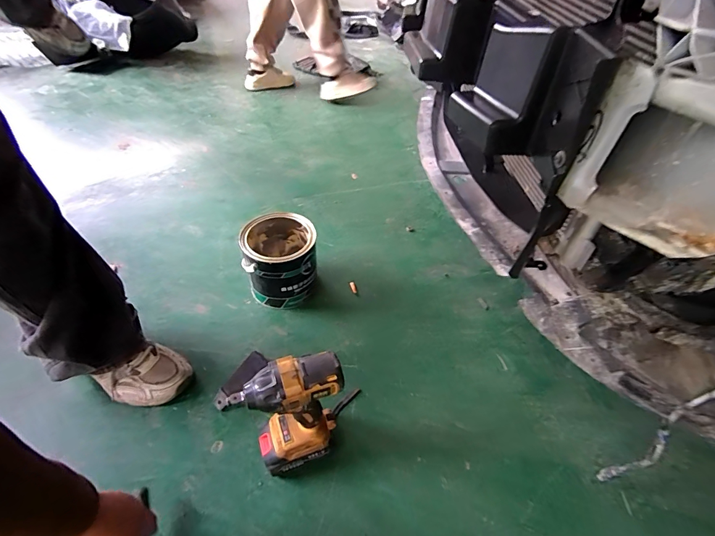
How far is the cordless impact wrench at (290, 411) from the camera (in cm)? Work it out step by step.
Edge pixels: (265, 466), (359, 389)
Actual size across the line of sight ≈ 18.3 cm
Size in the image = sqrt((359 - 265)^2 + (466 - 389)^2) = 122 px
Focal length ≈ 370 px
Distance from the camera = focal length * actual size / size in the image = 370 * 18.3 / 122 = 55.5 cm
